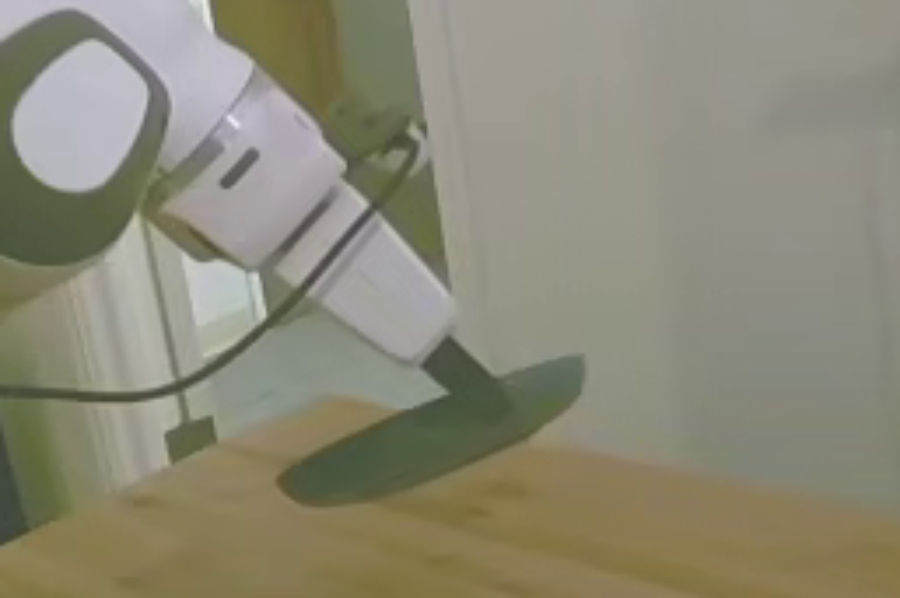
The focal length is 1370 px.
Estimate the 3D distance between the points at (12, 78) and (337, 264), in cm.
14.8
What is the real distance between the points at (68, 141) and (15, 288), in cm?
6.4
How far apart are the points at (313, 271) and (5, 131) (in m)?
0.14
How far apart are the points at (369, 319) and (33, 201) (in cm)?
14.7
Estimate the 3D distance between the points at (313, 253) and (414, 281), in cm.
4.5
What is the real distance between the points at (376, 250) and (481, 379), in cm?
15.4
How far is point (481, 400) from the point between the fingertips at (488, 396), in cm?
1.1
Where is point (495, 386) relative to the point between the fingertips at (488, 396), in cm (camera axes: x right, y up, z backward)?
0.4, 0.6, 0.9
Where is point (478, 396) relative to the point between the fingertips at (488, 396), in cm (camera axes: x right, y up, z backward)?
-0.5, 0.1, 1.3
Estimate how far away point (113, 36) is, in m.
0.55
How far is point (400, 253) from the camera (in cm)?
58.5
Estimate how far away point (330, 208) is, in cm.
58.3
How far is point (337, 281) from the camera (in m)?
0.58
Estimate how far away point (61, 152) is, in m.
0.52
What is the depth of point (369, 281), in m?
0.58
